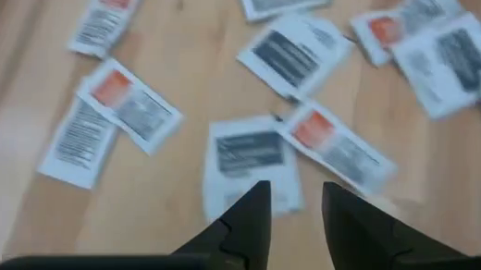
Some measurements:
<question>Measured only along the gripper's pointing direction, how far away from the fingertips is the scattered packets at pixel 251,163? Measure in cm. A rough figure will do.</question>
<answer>About 6 centimetres, forward only.</answer>
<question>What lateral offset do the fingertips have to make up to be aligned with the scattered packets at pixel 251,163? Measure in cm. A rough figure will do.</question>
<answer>For the scattered packets at pixel 251,163: 2 centimetres to the left.</answer>
